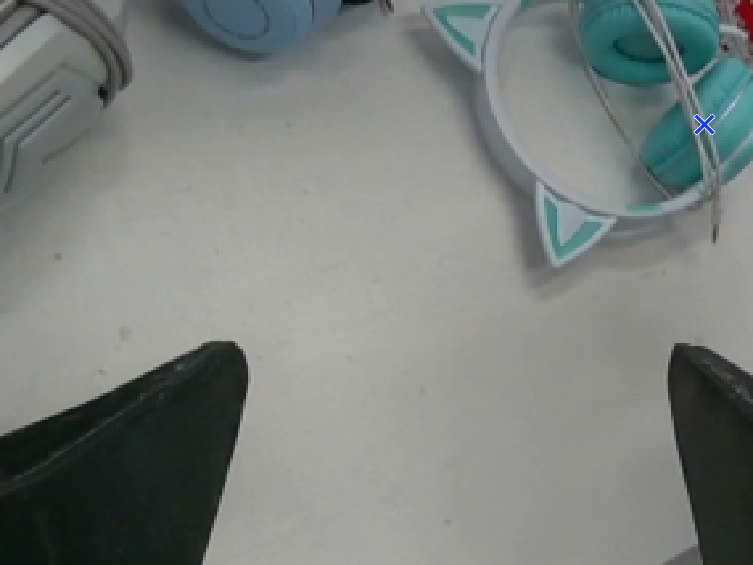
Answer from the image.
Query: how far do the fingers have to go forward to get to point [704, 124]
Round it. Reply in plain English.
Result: About 28 cm.
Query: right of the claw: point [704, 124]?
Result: yes
